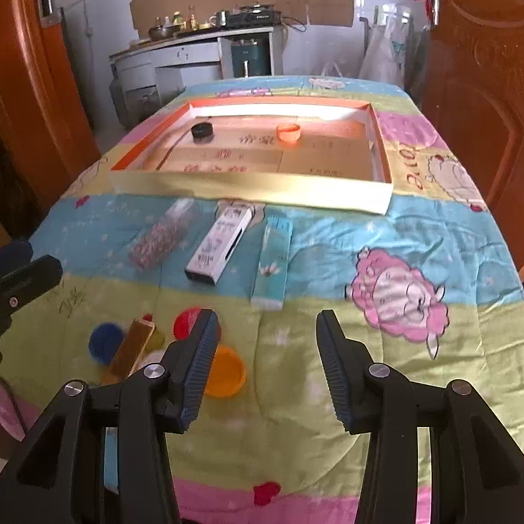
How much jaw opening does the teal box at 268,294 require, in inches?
About 0.8 in
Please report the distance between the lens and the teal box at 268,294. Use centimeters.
About 18.1 cm
